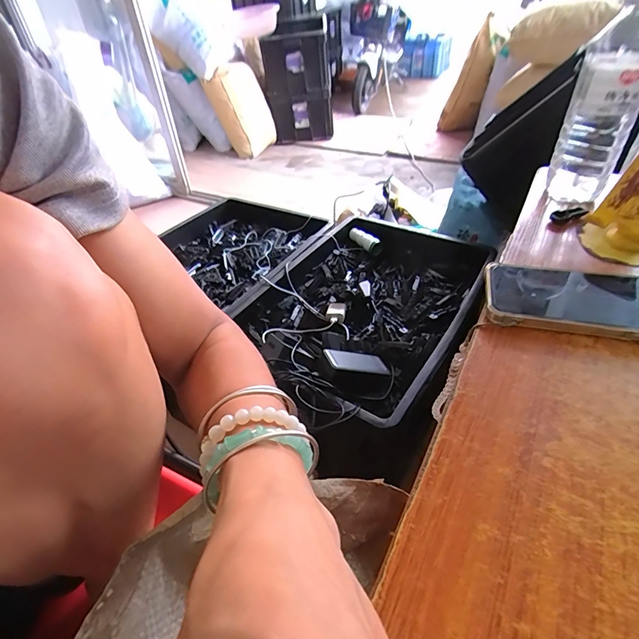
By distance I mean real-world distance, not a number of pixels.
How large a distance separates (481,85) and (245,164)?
1412 mm

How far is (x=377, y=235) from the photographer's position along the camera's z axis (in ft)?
3.55

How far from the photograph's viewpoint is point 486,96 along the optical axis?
6.805ft

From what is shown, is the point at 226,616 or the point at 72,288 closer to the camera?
the point at 226,616

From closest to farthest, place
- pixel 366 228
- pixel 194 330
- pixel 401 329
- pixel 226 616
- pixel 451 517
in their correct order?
pixel 226 616
pixel 451 517
pixel 194 330
pixel 401 329
pixel 366 228

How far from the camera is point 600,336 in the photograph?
0.32 m

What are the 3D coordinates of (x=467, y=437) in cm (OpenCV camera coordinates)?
(9.7, 7.8, 25.8)

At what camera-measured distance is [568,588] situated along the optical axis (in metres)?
0.19

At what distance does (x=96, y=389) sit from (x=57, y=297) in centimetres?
3.8

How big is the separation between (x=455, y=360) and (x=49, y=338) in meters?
0.32

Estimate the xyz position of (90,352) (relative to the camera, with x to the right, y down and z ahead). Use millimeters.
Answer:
(-86, 12, 146)

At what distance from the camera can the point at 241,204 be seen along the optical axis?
1.24 metres

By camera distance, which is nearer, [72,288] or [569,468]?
[72,288]

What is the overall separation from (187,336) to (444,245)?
2.832ft

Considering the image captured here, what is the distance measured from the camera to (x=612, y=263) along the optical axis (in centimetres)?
39.6

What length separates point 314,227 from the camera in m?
1.11

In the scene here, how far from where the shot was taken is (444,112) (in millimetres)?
2401

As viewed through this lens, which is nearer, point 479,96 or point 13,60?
point 13,60

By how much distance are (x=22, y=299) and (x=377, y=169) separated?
228.4 centimetres

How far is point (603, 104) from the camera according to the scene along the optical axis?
1.389ft

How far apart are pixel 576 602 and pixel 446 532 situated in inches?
2.50

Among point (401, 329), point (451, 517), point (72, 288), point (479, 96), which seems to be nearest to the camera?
point (72, 288)

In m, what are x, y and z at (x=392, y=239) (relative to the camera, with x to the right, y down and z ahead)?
(0.196, -0.217, 1.059)
